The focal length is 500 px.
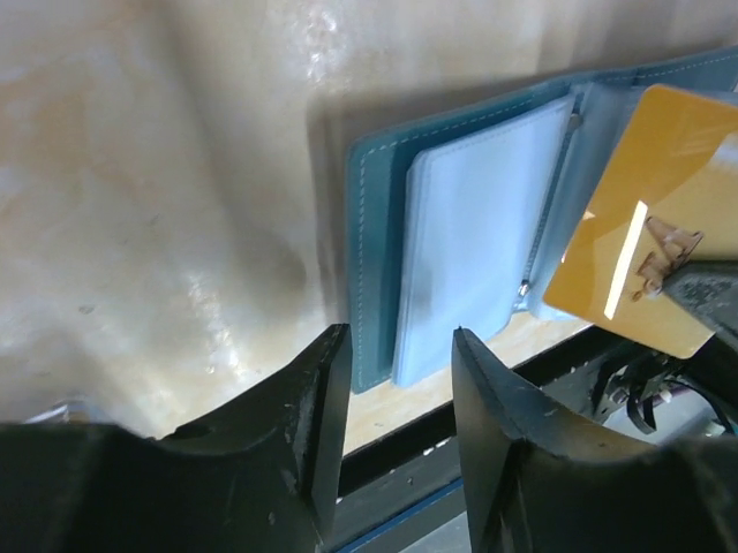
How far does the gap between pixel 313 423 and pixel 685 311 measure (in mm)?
129

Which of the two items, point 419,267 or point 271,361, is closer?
point 419,267

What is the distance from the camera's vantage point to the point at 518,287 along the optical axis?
18.9 centimetres

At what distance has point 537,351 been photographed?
0.257 meters

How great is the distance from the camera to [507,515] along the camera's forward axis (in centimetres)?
6.7

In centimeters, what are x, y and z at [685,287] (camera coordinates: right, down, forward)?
(9.4, 0.3, 14.2)

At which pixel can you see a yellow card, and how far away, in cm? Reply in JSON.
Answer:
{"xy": [698, 220], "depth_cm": 13.3}

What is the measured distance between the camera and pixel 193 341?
0.145 metres

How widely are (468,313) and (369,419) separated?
2.97 inches

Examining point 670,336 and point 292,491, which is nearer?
point 292,491

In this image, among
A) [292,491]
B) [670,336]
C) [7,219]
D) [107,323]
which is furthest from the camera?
[670,336]

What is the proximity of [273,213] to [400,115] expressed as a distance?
4.1 centimetres

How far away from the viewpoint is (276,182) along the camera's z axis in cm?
12.4

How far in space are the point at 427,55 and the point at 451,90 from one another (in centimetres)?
1.3

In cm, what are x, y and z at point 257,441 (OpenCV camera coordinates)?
(-1.4, 2.2, 6.6)

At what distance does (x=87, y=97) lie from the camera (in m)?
0.094

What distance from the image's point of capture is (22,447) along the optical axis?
3.4cm

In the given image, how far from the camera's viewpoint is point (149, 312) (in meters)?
0.131
